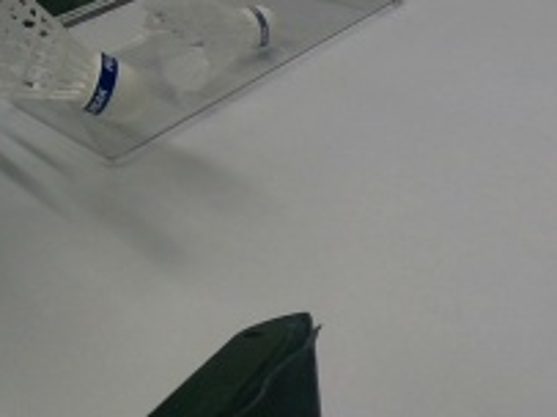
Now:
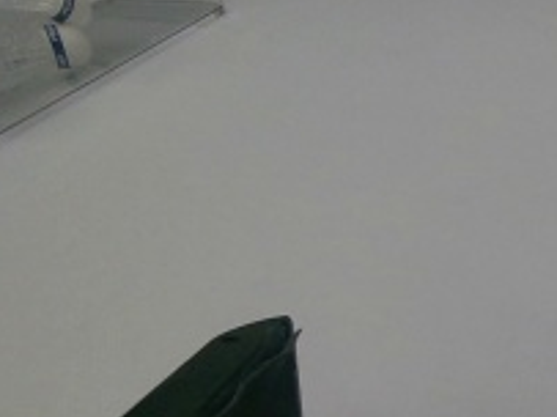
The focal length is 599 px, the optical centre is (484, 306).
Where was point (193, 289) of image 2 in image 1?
[388, 311]
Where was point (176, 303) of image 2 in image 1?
[374, 323]
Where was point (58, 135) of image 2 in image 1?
[254, 119]
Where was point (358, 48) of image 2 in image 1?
[538, 65]
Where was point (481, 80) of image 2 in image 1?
out of view
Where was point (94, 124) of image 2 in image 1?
[286, 112]
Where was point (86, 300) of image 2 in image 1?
[291, 303]
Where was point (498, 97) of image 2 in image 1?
out of view
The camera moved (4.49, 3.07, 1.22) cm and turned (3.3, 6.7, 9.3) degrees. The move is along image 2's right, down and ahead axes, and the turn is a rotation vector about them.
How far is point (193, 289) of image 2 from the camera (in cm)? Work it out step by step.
Match in image 1: (388, 311)
Lens distortion: small
With the camera's turn undone = (388, 311) rotated by (-3.3, -6.7, -9.3) degrees = (319, 368)
Shift in x = 319 - 193 = 126 px
Pixels from centre = 319 - 484 = -165 px
Depth = (focal length * move right - pixels from centre * move ahead) / shift = (599 * 4.49 - (-165) * 1.22) / 126 = (2689.51 - (-201.3)) / 126 = 2890.81 / 126 = 22.9 cm
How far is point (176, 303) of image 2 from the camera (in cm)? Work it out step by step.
Match in image 1: (374, 323)
Lens distortion: small
With the camera's turn undone = (374, 323) rotated by (-3.3, -6.7, -9.3) degrees = (307, 382)
Shift in x = 307 - 176 = 131 px
Pixels from centre = 307 - 484 = -177 px
Depth = (focal length * move right - pixels from centre * move ahead) / shift = (599 * 4.49 - (-177) * 1.22) / 131 = (2689.51 - (-215.94)) / 131 = 2905.45 / 131 = 22.2 cm
